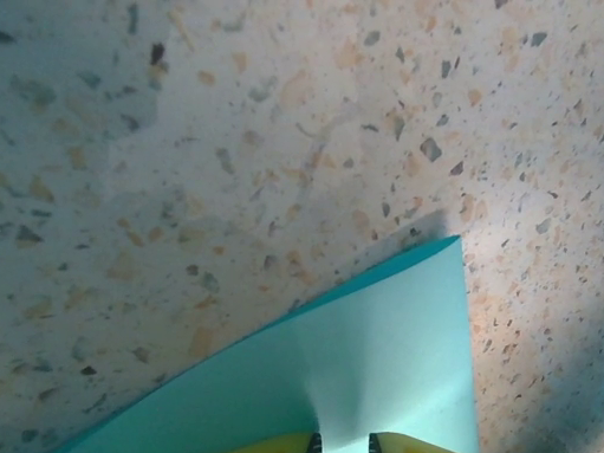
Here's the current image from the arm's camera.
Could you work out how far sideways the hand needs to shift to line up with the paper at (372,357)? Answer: 0.6 centimetres to the right, roughly.
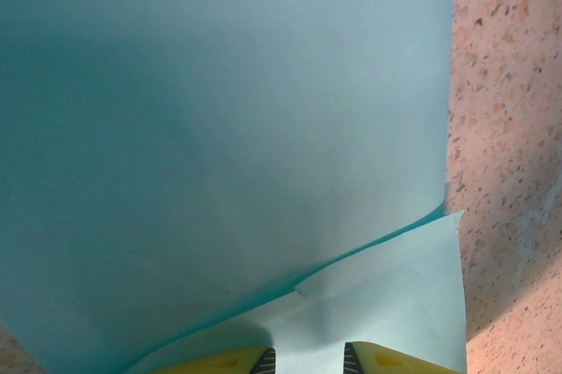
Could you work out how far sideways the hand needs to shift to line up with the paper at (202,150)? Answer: 1.8 centimetres to the left, roughly.
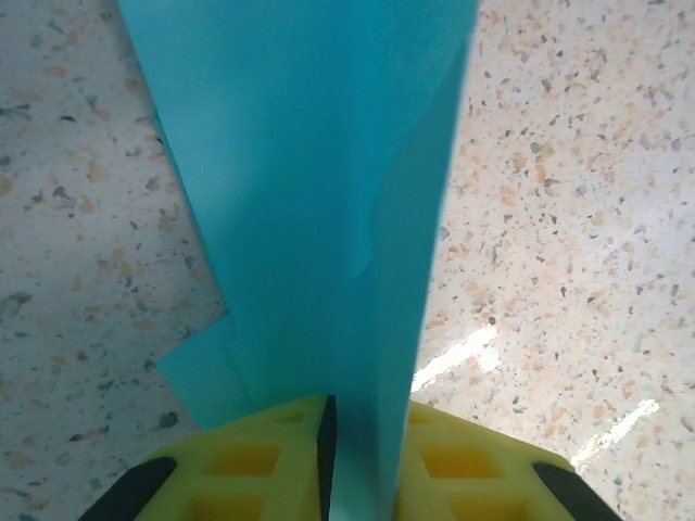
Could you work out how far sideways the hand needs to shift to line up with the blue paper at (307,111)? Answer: 1.0 centimetres to the left, roughly.
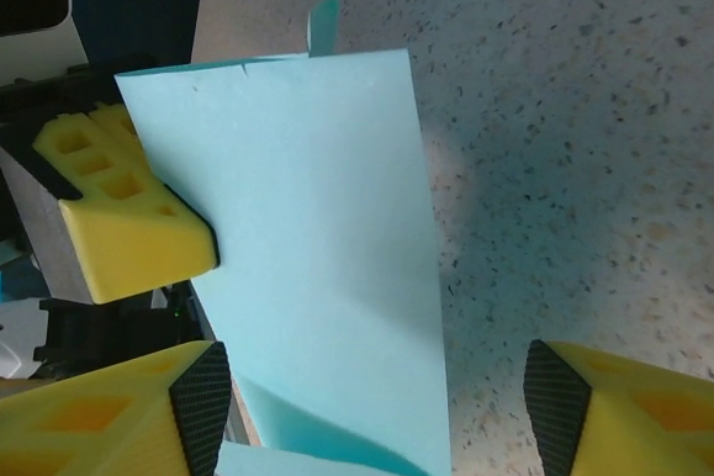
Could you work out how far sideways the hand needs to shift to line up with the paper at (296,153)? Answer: 1.7 centimetres to the left, roughly.
